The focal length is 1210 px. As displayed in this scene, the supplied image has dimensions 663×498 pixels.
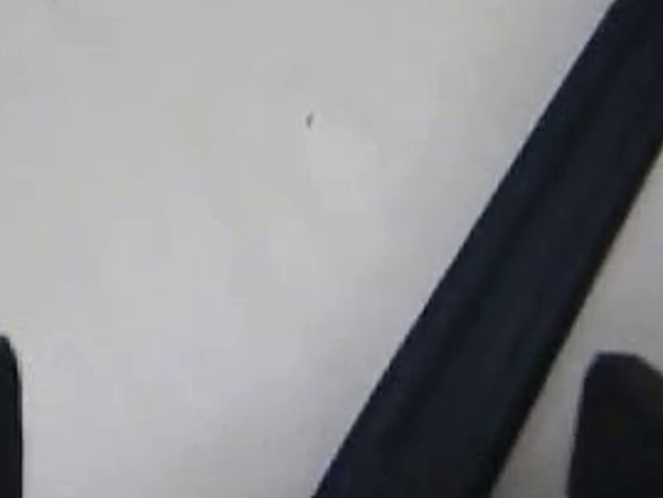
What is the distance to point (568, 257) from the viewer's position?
0.209m

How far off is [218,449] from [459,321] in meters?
0.046

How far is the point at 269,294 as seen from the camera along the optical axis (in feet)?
0.704

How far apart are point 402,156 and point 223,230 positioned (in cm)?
3.5

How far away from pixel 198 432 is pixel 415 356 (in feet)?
0.129

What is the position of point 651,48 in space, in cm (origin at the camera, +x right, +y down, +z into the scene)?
(5.6, -3.5, 21.4)

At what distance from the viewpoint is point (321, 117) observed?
0.220 metres

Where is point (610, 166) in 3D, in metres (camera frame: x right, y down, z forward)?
(0.048, -0.014, 0.211)

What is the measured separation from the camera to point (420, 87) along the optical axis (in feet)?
0.723

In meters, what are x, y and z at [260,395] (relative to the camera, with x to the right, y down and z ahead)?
(-0.012, 0.025, 0.212)

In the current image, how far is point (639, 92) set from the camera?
0.696 feet

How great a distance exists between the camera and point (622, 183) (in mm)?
211

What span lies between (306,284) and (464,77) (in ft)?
0.156

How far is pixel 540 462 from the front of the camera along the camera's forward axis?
0.209 m

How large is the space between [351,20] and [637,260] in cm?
6.6

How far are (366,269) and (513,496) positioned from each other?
0.146ft

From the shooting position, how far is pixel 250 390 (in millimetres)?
212

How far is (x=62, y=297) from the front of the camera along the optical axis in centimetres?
21.6
